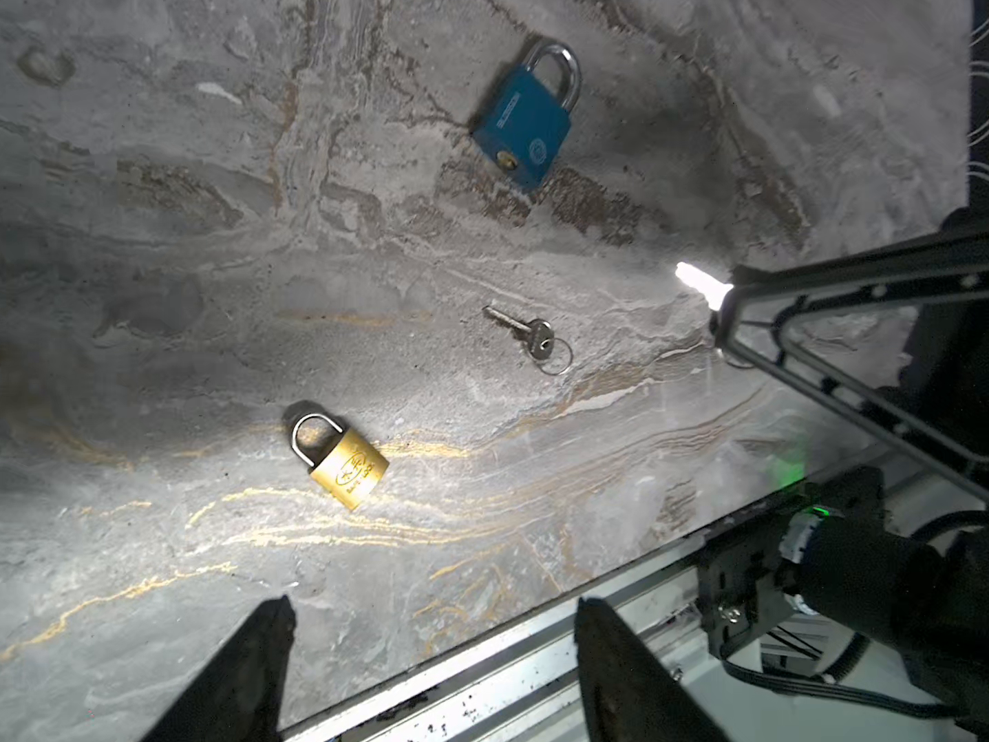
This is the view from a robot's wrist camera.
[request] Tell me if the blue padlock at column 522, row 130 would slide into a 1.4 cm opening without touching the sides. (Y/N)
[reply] N
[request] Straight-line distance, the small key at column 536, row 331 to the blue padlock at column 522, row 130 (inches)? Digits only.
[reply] 3.4
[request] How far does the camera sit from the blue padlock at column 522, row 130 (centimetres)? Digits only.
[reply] 20.5
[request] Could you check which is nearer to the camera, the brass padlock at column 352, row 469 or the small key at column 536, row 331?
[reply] brass padlock
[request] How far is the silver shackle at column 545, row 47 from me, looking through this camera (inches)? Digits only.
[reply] 8.6
